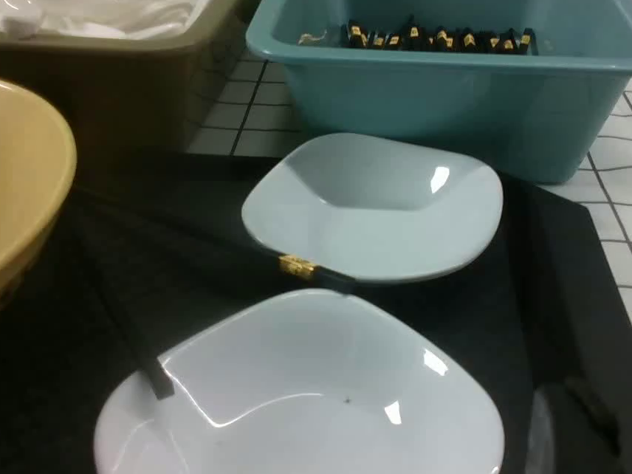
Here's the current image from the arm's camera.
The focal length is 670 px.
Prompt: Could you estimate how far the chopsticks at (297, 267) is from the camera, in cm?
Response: 30 cm

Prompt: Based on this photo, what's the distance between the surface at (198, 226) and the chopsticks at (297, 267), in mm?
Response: 102 mm

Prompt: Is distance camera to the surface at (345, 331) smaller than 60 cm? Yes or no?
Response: yes

